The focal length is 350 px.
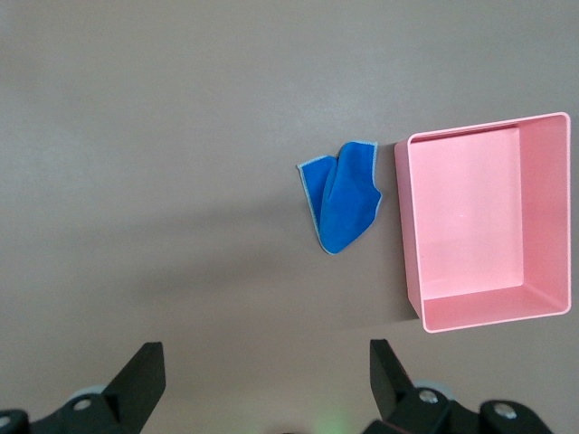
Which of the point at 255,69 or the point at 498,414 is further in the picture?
the point at 255,69

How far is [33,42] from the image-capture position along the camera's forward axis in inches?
22.80

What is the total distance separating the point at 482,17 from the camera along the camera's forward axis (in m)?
0.58

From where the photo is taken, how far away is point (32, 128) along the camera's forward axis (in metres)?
0.60

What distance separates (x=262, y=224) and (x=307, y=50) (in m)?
0.31

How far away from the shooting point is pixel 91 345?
681 millimetres

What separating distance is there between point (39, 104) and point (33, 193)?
0.16 m

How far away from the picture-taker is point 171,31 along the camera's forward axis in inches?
22.73

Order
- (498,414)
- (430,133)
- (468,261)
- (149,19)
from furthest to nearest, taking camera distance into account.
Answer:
1. (468,261)
2. (149,19)
3. (430,133)
4. (498,414)

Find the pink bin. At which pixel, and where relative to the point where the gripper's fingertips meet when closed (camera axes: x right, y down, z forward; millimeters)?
[544,313], offset (425, 96, 405)

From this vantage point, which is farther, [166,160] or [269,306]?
[269,306]

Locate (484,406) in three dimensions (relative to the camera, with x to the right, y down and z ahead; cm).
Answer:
(5.5, 5.4, 9.9)

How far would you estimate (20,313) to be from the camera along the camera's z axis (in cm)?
66.8

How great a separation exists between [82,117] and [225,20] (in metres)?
0.30

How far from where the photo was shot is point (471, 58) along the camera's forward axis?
1.929 ft

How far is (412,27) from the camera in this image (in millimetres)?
579

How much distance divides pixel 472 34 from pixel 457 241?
358 millimetres

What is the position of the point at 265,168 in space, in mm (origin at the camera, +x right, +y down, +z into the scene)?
(-46, -88, 621)
